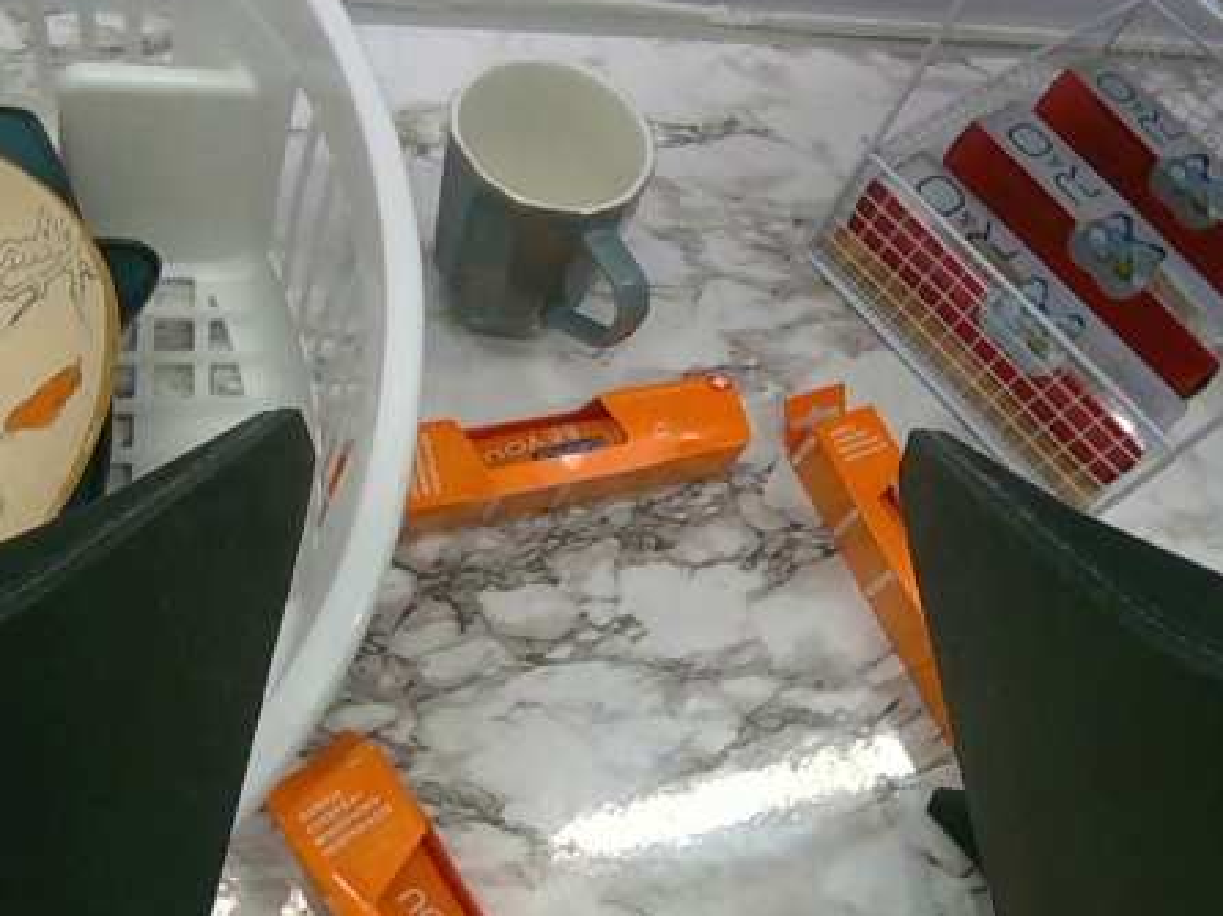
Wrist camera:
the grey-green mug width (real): 7.6 centimeters
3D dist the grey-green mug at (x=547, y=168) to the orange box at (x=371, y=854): 25.8 centimeters
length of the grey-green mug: 11.8 centimeters
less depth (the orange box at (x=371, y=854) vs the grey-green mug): the orange box
